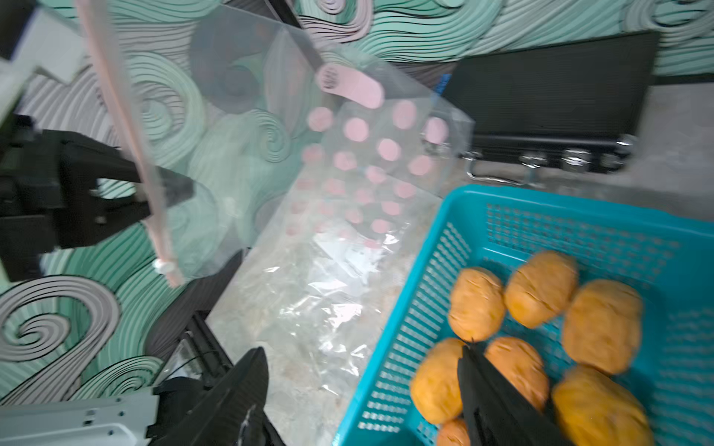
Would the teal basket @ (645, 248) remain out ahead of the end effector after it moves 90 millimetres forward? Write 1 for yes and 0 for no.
1
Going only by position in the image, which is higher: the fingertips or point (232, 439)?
the fingertips
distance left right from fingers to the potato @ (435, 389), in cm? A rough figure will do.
8 centimetres right
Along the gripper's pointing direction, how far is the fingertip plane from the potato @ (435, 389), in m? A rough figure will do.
~0.11 metres
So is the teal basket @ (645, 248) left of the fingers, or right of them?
right
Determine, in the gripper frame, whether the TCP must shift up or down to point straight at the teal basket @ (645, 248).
down
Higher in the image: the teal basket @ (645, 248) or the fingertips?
the teal basket @ (645, 248)
